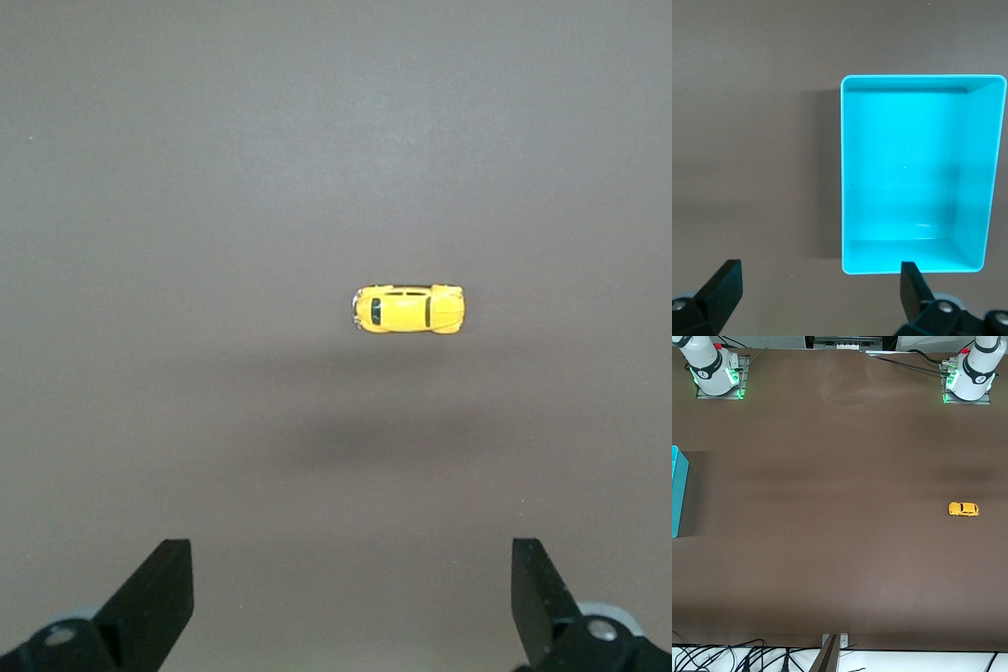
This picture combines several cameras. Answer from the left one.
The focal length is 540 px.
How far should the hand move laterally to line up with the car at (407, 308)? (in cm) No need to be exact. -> right by 3 cm
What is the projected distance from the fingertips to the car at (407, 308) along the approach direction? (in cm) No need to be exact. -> 36 cm
